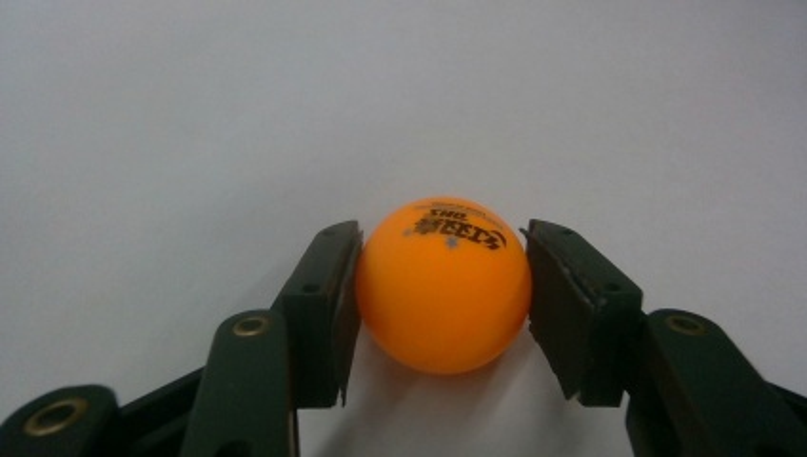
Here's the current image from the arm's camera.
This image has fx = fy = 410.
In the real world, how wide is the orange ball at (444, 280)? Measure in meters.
0.035 m
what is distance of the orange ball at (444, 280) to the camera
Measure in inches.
2.9 in
